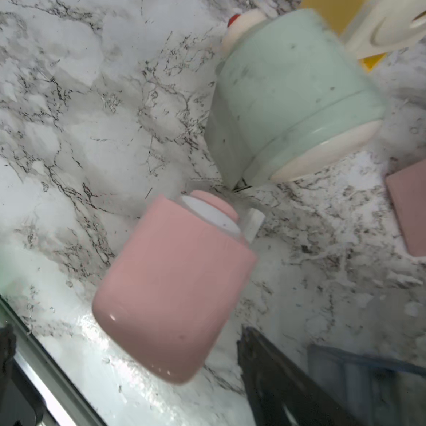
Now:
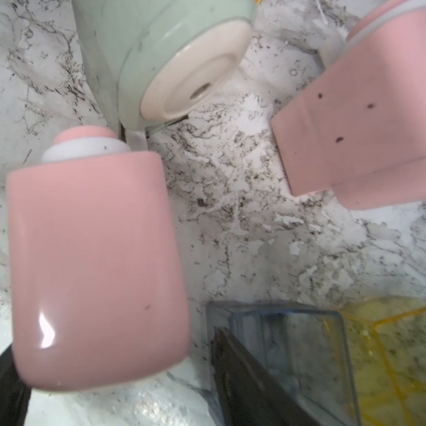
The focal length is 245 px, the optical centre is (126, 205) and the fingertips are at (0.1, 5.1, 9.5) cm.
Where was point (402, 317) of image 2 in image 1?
out of view
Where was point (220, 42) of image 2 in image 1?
[355, 136]
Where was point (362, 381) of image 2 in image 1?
out of view
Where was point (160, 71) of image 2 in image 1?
[299, 155]
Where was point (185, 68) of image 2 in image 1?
[320, 153]
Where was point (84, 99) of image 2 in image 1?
[198, 148]
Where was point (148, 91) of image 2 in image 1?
[284, 167]
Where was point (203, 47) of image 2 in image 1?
[340, 140]
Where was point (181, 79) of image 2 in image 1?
[314, 160]
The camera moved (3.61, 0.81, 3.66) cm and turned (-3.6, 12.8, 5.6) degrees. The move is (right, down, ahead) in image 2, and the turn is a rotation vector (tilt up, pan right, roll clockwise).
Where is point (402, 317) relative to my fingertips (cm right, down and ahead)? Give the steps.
In image 1: out of view, so can't triangulate
Estimated depth ≈ 13.6 cm
Right of the camera ≈ 15.4 cm
Down from the camera ≈ 5.8 cm
From the fingertips = (right, down, depth) − fingertips = (15.4, 5.8, 13.6) − (0.1, 5.1, 9.5) = (15.3, 0.7, 4.1) cm
Between the fingers? no
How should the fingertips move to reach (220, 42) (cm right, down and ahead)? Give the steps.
In image 1: (355, 136)
Lens distortion: small, but non-square pixels can throw off triangulation
Estimated depth ≈ 8.3 cm
Right of the camera ≈ 3.2 cm
Down from the camera ≈ -5.1 cm
From the fingertips = (right, down, depth) − fingertips = (3.2, -5.1, 8.3) − (0.1, 5.1, 9.5) = (3.1, -10.2, -1.2) cm
Between the fingers? no
